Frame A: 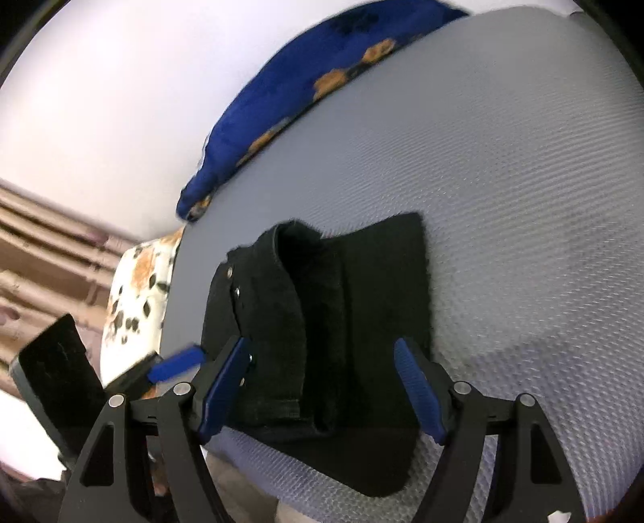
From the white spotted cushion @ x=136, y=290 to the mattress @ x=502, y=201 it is 958 millimeters.
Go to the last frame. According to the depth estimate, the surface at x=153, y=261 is 713 millimeters from the camera.
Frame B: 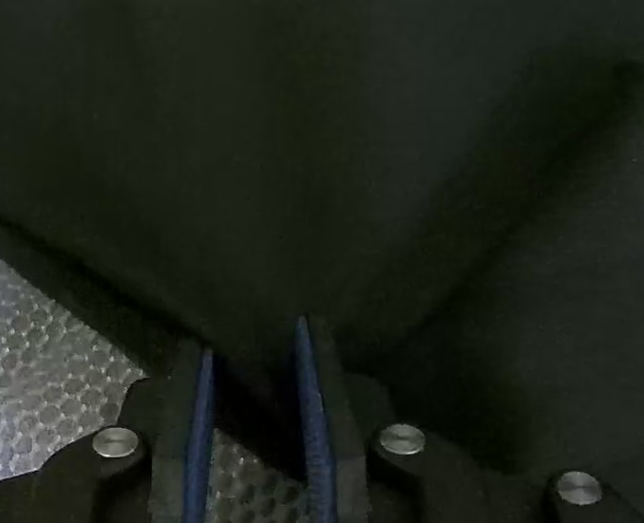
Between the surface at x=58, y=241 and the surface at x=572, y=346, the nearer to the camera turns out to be the surface at x=572, y=346.
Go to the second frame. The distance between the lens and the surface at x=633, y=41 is 161 millimeters.
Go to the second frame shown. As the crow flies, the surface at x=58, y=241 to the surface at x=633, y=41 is 189 millimeters.
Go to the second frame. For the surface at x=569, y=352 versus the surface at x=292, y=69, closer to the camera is the surface at x=569, y=352.
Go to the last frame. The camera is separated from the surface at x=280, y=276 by 147 millimeters.
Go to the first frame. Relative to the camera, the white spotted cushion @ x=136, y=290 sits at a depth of 696 millimeters.
